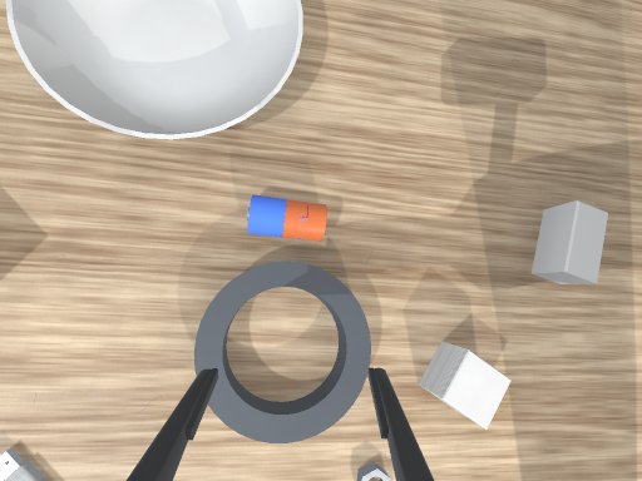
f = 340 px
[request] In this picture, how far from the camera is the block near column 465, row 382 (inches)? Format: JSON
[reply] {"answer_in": 8.5}
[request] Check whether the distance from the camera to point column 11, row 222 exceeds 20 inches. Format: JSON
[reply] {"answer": false}
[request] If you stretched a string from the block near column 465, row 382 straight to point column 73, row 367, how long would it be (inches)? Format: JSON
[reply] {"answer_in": 9.6}
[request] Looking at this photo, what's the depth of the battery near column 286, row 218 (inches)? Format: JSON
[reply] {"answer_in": 8.7}
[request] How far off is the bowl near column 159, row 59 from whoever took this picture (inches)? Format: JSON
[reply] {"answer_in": 9.5}
